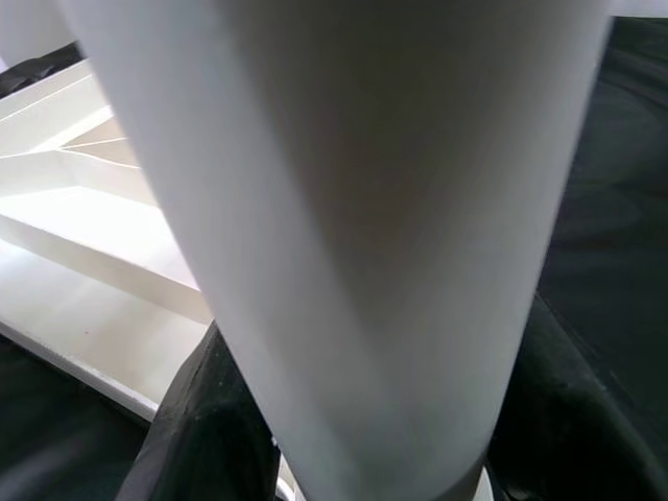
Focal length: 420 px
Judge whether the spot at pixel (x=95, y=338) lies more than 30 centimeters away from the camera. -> no
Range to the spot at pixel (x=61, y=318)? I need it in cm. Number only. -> 24.6
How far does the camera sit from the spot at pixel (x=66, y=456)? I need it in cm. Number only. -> 18.3
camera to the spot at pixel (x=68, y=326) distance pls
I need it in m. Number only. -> 0.241
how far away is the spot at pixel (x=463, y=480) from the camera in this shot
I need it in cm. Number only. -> 6.2
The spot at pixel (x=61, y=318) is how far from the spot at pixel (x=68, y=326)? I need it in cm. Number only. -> 0.9
